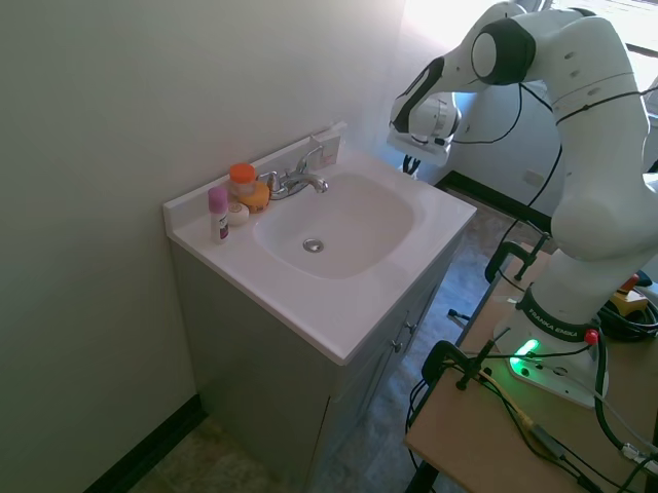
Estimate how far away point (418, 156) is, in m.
1.25
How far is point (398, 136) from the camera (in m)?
1.24
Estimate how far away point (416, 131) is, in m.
1.06
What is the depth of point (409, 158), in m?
1.28
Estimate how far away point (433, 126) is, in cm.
105.1
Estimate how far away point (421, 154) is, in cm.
124.1
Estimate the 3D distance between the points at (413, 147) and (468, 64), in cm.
41.1
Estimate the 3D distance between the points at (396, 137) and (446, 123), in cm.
22.3
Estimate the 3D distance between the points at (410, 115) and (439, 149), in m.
0.22
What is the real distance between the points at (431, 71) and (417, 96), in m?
0.06
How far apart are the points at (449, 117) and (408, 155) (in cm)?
24.1
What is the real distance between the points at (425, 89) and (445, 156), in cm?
31.4
